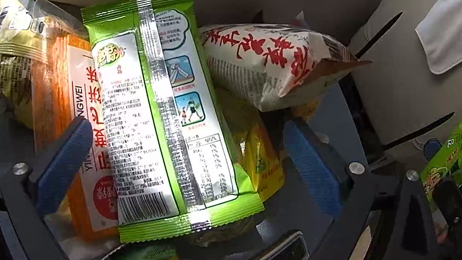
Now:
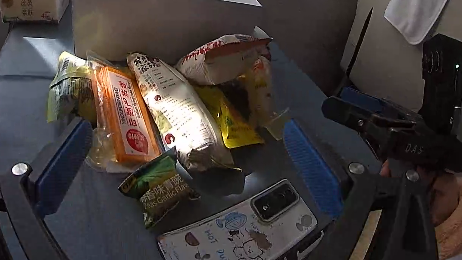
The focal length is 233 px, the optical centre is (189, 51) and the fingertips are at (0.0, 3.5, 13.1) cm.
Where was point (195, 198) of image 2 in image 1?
out of view
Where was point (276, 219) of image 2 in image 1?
out of view
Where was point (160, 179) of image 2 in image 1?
out of view
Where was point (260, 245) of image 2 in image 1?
out of view
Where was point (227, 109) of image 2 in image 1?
[260, 142]
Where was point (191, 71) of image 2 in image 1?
[220, 70]
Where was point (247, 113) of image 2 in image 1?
[278, 142]
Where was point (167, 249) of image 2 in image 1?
out of view
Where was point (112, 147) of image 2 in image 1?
[68, 210]
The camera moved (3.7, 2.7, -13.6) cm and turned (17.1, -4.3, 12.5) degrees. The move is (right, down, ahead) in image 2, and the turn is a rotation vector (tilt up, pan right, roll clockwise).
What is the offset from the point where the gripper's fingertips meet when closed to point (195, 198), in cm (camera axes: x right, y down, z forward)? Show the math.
Match in image 1: out of view, so can't triangulate
Depth by eye ~ 19.4 cm
Right of the camera ~ 0.6 cm
Down from the camera ~ 14.2 cm
From the fingertips = (right, down, depth) - fingertips = (0.6, 14.2, 19.4) - (0.0, 3.5, 13.1) = (0.6, 10.7, 6.3) cm
If I closed now, would that point be between the fingertips? no
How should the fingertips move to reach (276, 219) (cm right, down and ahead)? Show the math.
Match in image 1: out of view, so can't triangulate
Depth by eye ~ 17.9 cm
Right of the camera ~ 8.9 cm
Down from the camera ~ 17.0 cm
From the fingertips = (right, down, depth) - fingertips = (8.9, 17.0, 17.9) - (0.0, 3.5, 13.1) = (8.9, 13.5, 4.8) cm
If I closed now, would that point be between the fingertips? no
